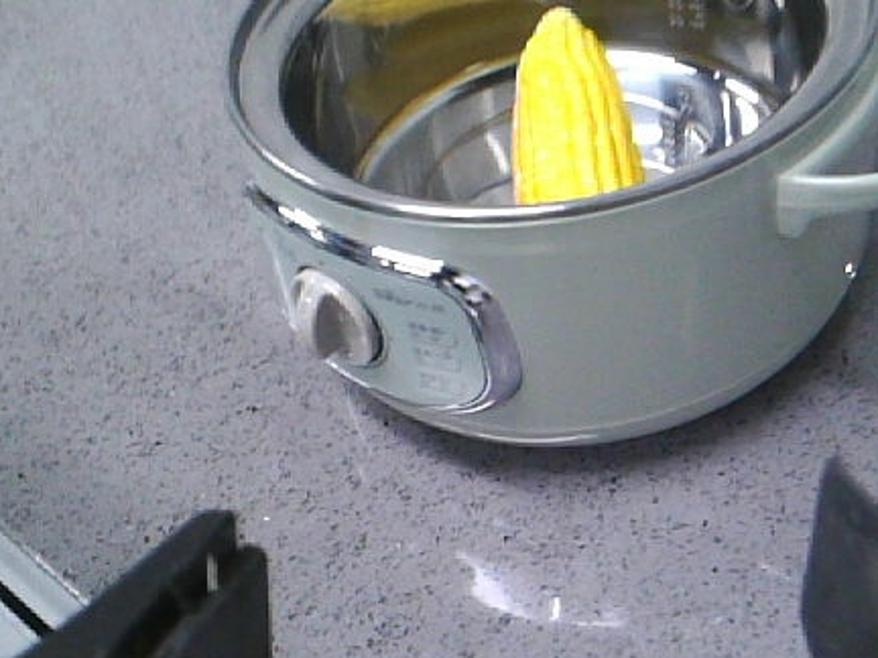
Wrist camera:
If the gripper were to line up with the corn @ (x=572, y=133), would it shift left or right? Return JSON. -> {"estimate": "right"}
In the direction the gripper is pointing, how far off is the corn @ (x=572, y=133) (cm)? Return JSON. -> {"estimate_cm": 28.1}
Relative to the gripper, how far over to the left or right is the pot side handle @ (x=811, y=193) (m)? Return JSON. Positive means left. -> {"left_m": -0.087}
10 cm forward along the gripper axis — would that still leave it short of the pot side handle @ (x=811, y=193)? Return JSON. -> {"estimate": true}
